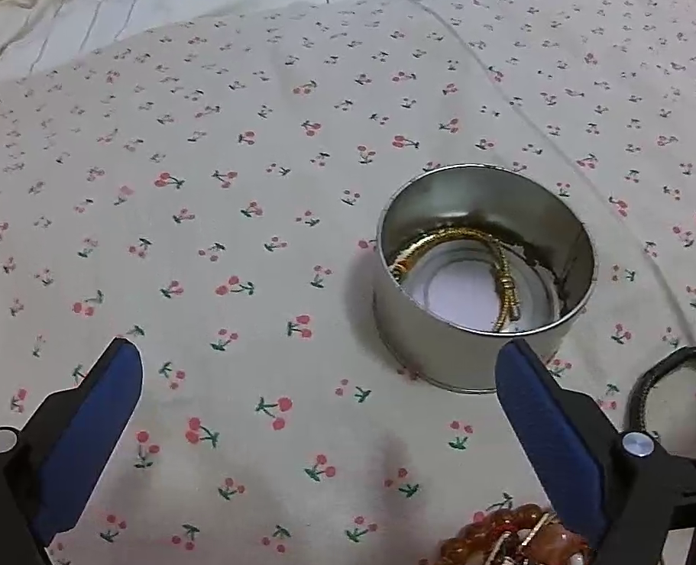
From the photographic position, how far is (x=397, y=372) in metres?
0.208

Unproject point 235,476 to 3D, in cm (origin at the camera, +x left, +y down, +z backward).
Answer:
(4.5, 8.2, -18.2)

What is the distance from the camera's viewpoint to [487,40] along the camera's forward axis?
35.9 cm

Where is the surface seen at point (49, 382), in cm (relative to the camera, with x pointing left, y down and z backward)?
(14.7, 5.5, -19.8)

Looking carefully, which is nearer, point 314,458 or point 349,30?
point 314,458

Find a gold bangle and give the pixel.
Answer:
(472, 253)

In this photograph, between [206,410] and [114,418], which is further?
[206,410]

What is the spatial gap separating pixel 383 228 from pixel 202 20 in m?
0.361

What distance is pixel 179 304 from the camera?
224 mm

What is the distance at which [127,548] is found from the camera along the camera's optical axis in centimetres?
16.1

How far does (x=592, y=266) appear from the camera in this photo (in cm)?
18.4

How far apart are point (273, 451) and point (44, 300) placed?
5.89 inches

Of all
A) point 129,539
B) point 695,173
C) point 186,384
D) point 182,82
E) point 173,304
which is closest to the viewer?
point 129,539

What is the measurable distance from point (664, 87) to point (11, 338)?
51.2 cm

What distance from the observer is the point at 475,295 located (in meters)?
0.232

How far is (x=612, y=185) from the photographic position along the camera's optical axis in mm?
262

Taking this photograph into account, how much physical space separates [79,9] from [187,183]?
1.401 ft

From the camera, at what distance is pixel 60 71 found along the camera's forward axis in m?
0.384
